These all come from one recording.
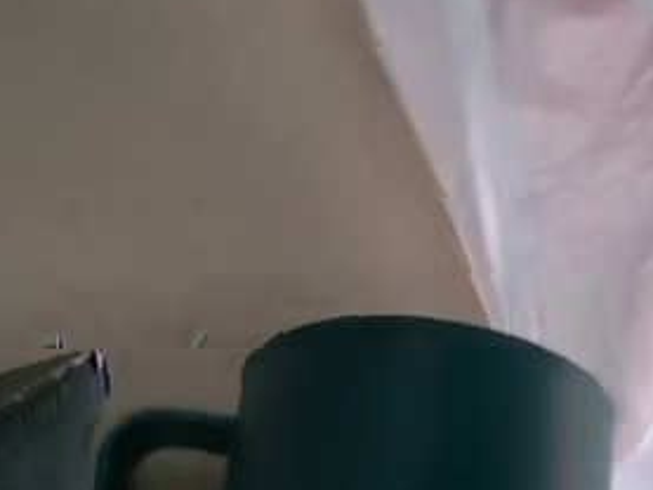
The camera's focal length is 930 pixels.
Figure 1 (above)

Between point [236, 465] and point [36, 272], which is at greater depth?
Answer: Point [36, 272].
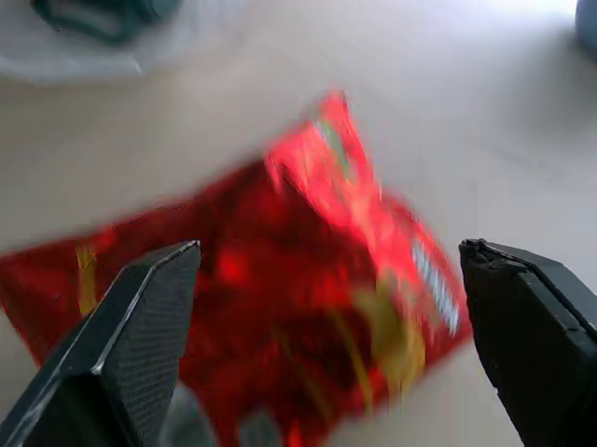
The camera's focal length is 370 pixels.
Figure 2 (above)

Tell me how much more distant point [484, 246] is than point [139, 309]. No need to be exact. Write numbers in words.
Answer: Twenty-five millimetres.
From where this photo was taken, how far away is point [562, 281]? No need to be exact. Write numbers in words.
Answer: Sixty-eight millimetres.
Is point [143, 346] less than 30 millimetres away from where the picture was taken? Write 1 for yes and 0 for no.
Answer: 0
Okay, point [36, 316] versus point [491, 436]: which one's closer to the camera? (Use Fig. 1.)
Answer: Point [491, 436].
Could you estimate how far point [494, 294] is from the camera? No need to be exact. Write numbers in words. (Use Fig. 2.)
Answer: Eighty-one millimetres.
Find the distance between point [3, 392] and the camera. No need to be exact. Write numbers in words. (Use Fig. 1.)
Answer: Eighty-two millimetres.
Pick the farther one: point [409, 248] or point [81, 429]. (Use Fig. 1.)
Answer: Point [409, 248].
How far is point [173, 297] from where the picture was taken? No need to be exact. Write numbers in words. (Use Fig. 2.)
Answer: Eighty-one millimetres.
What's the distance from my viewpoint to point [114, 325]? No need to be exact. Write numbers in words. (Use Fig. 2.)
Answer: Sixty-one millimetres.
